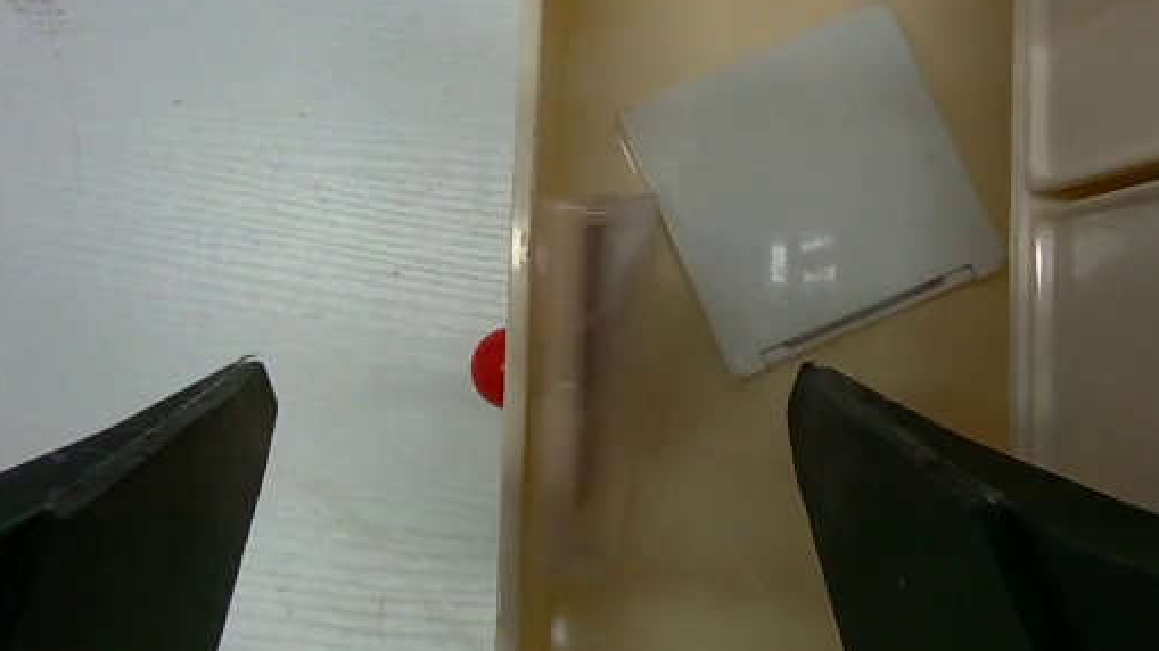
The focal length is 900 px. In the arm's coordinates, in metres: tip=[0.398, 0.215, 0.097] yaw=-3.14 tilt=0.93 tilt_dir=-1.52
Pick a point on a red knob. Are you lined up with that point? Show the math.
Red knob: at (483, 376)
Where the gripper would land if lowered vertically: (542, 369)
Gap right in the picture ≈ -0.014 m
Gap up in the picture ≈ -0.002 m
Picture right, in the arm's axes = (cos(yaw), sin(yaw)) = (cos(-3.14), sin(-3.14)) = (-1.000, -0.002)
Picture up, in the arm's axes = (-sin(yaw), cos(yaw)) = (0.002, -1.000)
Move = gap right × picture right + gap up × picture up = -0.014 × (-1.000, -0.002) + (-0.002) × (0.002, -1.000) = (0.014, 0.002) m
New position = tip + move = (0.398, 0.215) + (0.014, 0.002) = (0.412, 0.217) m
Length of the move = √(0.014² + 0.002²) = 0.014 m
Lined up (within 0.02 m)? 0.014 < 0.02, so yes
